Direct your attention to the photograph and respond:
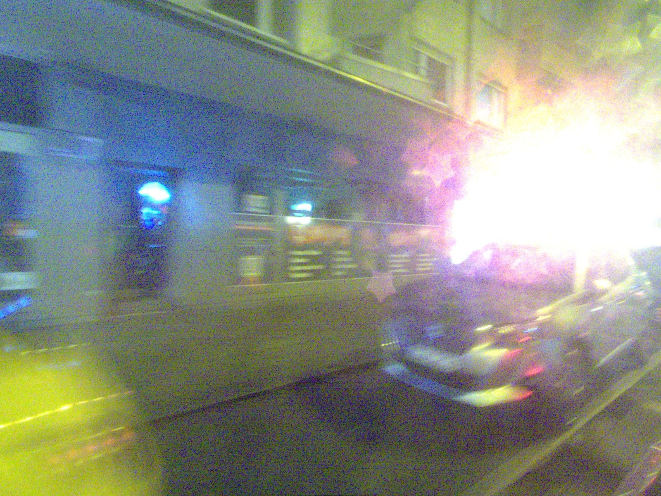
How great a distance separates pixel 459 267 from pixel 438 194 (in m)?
6.44

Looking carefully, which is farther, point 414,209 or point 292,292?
point 414,209

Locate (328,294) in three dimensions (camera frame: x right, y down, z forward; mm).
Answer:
(-50, 932, 8643)

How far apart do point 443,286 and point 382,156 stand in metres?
6.06

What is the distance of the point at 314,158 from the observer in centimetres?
832

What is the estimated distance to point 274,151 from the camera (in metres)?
7.68

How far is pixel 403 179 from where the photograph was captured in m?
10.0

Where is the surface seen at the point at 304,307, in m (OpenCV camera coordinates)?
(-0.47, 1.03, 7.38)

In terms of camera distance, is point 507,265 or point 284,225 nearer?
point 507,265

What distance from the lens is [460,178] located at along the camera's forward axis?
11704mm

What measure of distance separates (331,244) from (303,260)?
765 mm

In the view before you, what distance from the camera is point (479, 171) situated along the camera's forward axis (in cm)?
1233

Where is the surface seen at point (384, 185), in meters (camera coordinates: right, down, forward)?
(1.27, -1.41, 9.63)

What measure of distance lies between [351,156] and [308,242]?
2.15m

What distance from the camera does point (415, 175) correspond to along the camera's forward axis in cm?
1041

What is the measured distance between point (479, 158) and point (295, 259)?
6528mm

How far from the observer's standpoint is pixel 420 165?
413 inches

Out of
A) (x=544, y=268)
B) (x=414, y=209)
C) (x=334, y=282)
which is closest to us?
(x=544, y=268)

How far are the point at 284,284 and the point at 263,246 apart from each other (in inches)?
32.9

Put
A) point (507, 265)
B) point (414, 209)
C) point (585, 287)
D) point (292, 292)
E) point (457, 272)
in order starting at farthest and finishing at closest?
point (414, 209), point (292, 292), point (507, 265), point (457, 272), point (585, 287)

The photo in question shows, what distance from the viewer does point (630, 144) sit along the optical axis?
807 inches

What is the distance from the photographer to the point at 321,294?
8497 mm

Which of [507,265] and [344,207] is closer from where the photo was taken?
[507,265]
